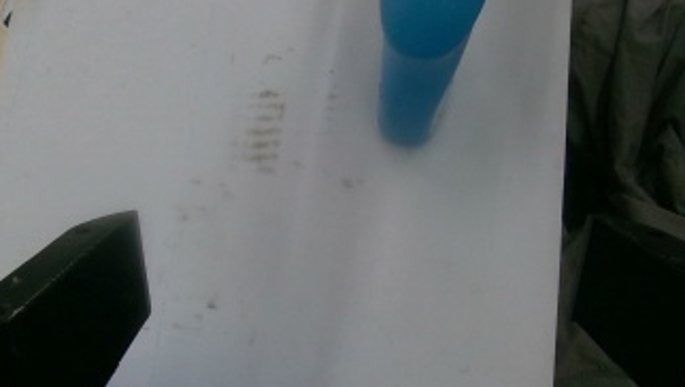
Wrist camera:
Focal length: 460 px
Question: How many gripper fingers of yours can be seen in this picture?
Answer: Two of my gripper fingers can be seen.

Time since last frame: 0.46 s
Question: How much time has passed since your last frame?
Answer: 0.46 s

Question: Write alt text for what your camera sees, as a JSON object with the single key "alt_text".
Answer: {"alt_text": "A blue object stands on a smudged white surface, with dark gripper fingers at the left and right edges."}

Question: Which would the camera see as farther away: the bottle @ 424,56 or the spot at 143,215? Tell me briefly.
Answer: The spot at 143,215, I'd say.

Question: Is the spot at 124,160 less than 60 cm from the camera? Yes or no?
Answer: Yes

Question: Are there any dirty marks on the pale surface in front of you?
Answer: Yes, several brownish marks.

